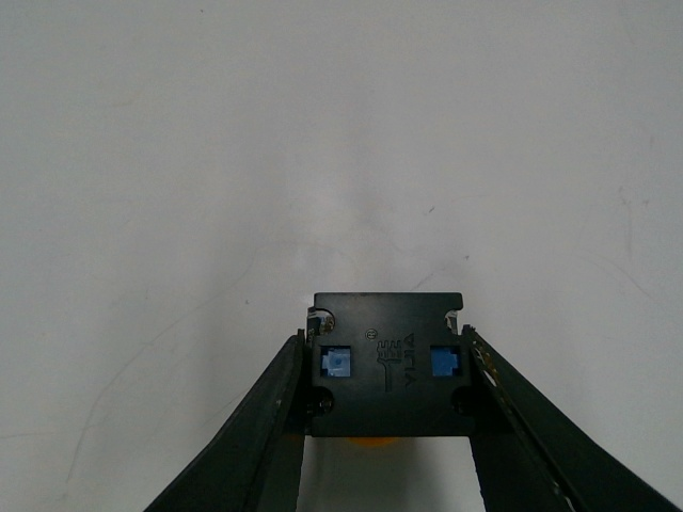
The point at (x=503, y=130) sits 0.216 m from the camera.
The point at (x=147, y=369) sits 0.156 m from the camera.
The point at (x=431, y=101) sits 0.220 m from the camera.
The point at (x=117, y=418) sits 0.148 m from the camera.
